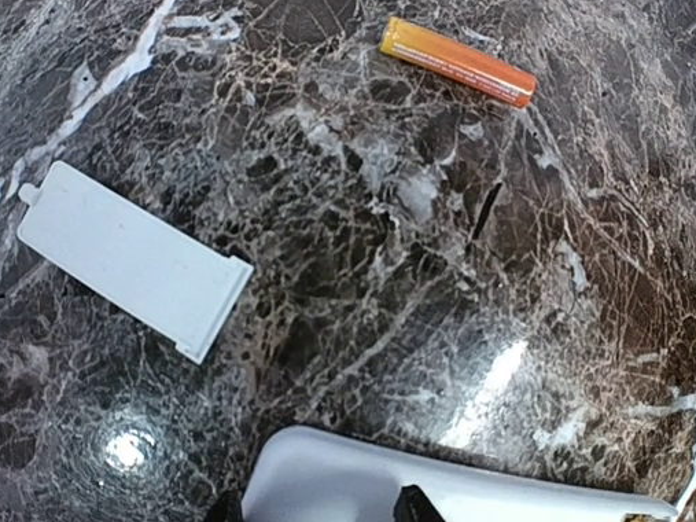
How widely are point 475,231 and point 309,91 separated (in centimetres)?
5.6

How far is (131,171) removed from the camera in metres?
0.109

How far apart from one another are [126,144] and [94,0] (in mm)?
50

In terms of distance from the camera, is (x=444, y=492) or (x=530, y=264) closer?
(x=444, y=492)

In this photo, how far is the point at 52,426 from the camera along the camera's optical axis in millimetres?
103

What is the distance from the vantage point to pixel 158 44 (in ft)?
0.367

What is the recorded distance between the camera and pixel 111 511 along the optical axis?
103 mm

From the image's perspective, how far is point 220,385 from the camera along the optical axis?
0.359 ft

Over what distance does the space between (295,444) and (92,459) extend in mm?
57

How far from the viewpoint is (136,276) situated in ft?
0.351

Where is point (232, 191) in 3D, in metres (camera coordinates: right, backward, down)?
(-0.028, -0.112, -0.017)

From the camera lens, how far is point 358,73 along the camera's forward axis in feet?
0.388

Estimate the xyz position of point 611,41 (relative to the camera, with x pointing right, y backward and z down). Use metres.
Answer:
(0.090, -0.130, -0.073)

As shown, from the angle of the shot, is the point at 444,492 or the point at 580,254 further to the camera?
the point at 580,254

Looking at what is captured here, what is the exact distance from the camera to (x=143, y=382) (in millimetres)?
107

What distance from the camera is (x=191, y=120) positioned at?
0.367ft

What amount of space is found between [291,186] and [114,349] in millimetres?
61

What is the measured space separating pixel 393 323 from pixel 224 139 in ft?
0.204

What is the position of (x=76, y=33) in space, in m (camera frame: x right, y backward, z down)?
(-0.077, -0.109, -0.066)
